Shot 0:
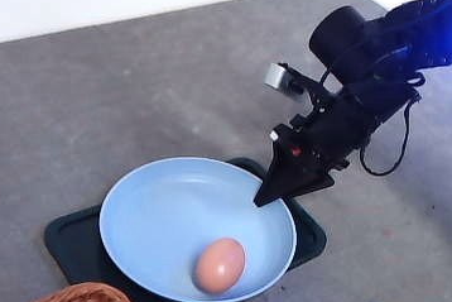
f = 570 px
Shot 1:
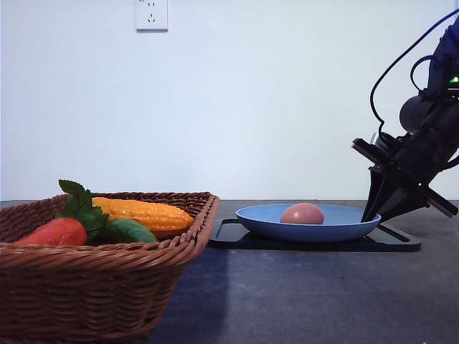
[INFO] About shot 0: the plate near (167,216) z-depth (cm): 63
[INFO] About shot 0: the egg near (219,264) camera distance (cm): 56
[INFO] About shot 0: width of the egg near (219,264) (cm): 5
